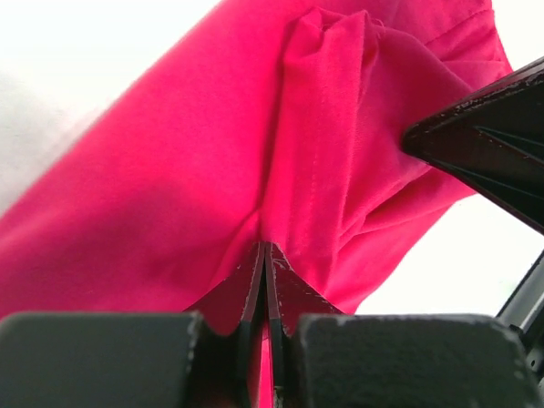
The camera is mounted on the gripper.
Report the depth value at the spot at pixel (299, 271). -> 15.3 centimeters.
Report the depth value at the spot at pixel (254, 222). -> 15.2 centimeters.
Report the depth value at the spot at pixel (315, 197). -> 14.3 centimeters.
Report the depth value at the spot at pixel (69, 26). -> 12.3 centimeters.
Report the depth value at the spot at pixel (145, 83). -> 12.8 centimeters.
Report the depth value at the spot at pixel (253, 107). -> 14.5 centimeters.
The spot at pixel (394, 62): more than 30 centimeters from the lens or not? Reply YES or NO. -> NO.
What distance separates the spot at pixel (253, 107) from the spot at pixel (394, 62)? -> 7.0 centimeters.
